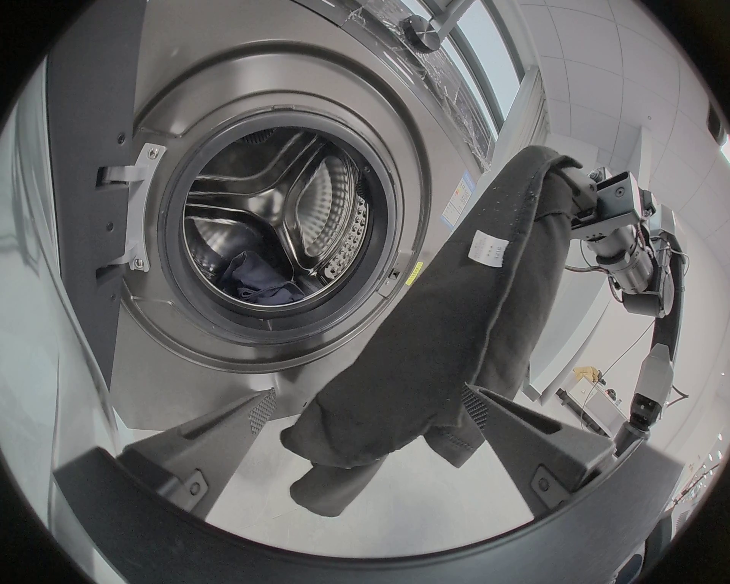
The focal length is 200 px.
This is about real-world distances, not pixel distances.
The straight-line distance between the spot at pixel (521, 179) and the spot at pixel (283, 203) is 19 inches.
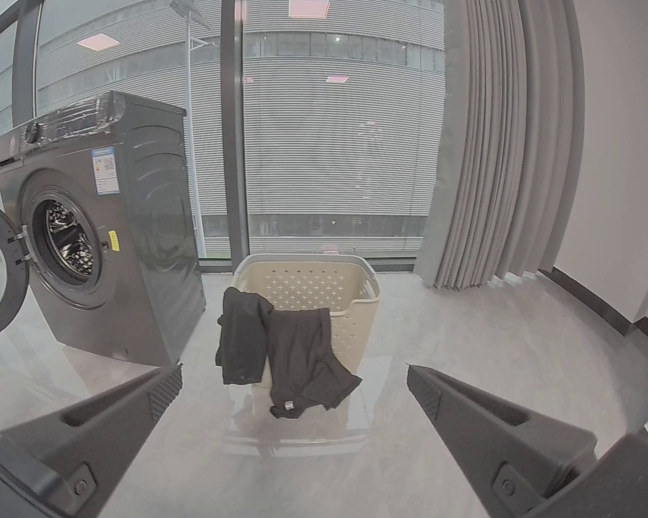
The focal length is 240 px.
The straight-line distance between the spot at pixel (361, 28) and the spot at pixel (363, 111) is 17 inches.
